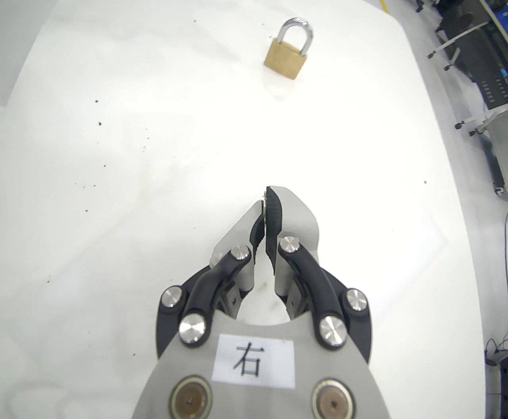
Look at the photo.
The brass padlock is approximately 3.8 cm in width.
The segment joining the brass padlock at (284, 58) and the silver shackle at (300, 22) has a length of 4.2 cm.
